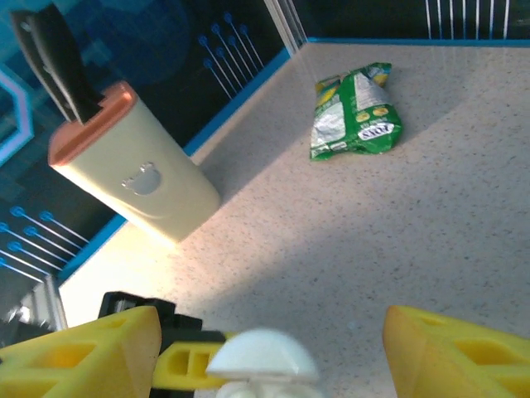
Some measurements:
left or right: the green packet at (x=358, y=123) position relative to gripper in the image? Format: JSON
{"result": "right"}
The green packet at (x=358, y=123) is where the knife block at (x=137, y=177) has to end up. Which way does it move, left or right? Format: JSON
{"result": "right"}
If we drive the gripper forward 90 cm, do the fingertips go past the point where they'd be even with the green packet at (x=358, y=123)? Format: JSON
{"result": true}
